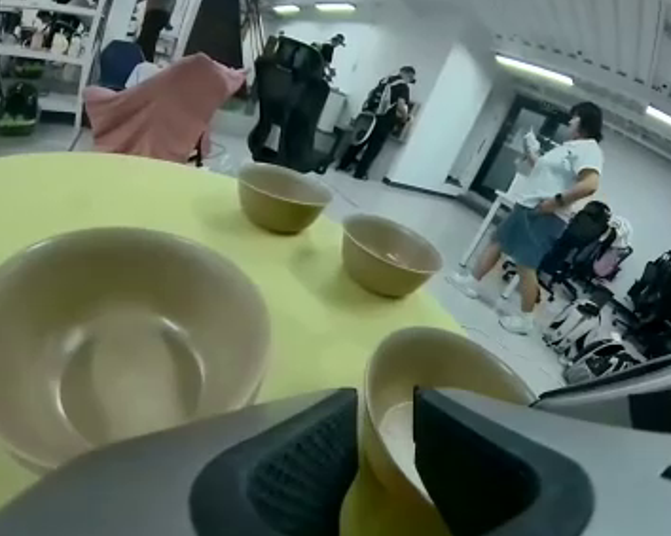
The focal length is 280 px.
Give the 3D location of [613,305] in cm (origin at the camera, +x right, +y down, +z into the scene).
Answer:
(434.9, 69.4, 328.6)

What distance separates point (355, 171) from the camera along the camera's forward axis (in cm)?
405.5

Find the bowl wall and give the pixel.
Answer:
(446,366)

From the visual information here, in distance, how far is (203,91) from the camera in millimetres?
1174

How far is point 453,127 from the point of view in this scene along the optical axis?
13.908ft

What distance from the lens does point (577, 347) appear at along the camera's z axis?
166.8 centimetres

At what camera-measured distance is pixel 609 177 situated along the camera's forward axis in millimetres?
3252

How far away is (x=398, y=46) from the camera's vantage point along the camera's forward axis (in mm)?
3814

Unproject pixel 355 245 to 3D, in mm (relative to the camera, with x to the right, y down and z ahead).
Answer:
(17, -20, 254)

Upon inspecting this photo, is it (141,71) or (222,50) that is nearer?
(141,71)

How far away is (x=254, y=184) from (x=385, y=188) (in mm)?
3891

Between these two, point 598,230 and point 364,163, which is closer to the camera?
point 598,230

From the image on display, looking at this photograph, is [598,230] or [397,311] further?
[598,230]

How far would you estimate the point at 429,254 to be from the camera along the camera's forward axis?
1.019 ft

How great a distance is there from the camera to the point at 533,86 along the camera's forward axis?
3.752 metres

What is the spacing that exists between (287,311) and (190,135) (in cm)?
147.3

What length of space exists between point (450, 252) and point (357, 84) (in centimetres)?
364.8

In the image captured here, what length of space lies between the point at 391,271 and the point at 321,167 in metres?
1.878
